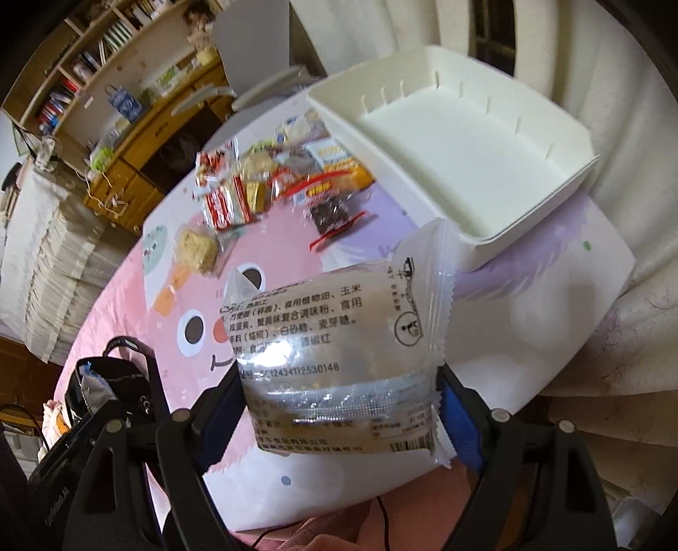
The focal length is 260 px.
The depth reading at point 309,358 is 90 mm.
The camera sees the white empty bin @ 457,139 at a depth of 285 mm.
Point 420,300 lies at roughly 87 mm from the camera.
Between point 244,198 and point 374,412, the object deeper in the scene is point 244,198.
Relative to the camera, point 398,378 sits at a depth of 83 mm.
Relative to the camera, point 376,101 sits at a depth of 330 mm.
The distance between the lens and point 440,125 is 300 mm.
